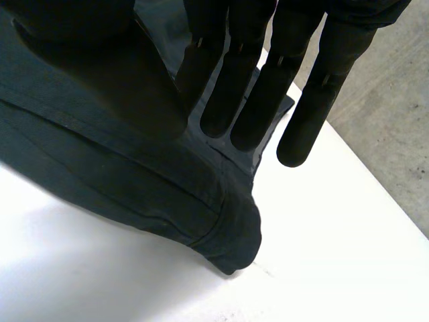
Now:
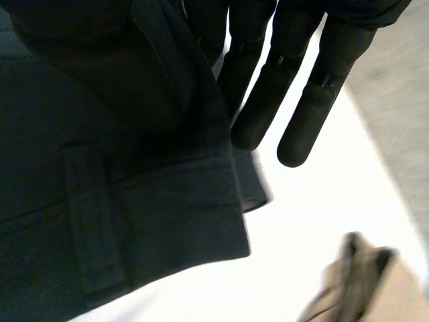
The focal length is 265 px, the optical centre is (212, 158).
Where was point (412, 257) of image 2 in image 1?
out of view
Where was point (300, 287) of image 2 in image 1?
out of view
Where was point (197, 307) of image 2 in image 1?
out of view
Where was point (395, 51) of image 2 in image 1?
out of view
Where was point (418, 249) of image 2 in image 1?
out of view
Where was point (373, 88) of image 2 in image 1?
[424, 185]
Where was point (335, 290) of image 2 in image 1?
out of view
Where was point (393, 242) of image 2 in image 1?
out of view
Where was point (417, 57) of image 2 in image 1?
out of view
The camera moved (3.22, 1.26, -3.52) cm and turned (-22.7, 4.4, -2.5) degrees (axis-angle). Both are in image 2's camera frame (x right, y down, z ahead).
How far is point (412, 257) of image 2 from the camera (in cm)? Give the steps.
Same point in image 1: out of view, so can't triangulate
Estimated depth ~ 54.4 cm
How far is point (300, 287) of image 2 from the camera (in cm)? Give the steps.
Same point in image 1: out of view, so can't triangulate
Estimated depth ~ 28.4 cm
